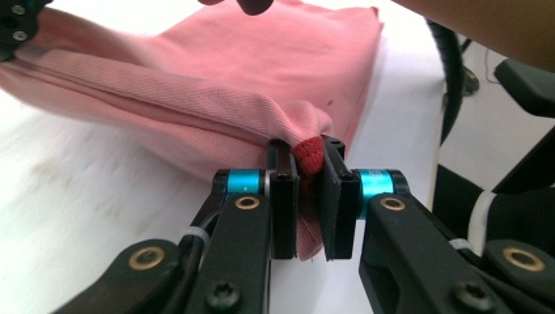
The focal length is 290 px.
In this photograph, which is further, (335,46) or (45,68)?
(335,46)

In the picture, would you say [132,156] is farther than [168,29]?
No

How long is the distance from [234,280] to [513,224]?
31.3cm

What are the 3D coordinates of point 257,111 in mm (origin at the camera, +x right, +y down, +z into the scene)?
(-8, -18, 112)

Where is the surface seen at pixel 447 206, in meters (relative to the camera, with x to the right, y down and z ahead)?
(0.179, 0.052, 0.299)

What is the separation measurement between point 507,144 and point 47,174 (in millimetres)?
1681

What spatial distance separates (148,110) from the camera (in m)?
0.124

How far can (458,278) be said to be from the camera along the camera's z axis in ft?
0.166

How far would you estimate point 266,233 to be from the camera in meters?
0.062

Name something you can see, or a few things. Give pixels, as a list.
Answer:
- pink cloth [216,84]

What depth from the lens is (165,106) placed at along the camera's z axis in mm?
120

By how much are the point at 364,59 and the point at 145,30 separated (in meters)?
0.207

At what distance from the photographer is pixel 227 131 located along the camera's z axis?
121 mm

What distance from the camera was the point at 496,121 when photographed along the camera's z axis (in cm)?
143.5

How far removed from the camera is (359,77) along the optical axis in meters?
0.257

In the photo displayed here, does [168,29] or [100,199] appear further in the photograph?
[168,29]

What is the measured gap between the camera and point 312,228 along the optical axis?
10.4 centimetres

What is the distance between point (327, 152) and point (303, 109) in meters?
0.032
